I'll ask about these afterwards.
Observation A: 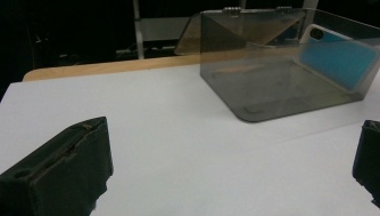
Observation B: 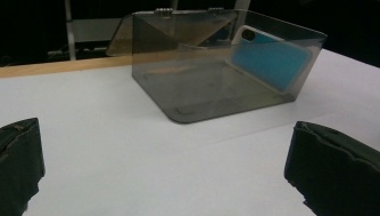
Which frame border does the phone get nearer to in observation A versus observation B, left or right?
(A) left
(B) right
B
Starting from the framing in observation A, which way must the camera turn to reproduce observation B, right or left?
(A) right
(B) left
A
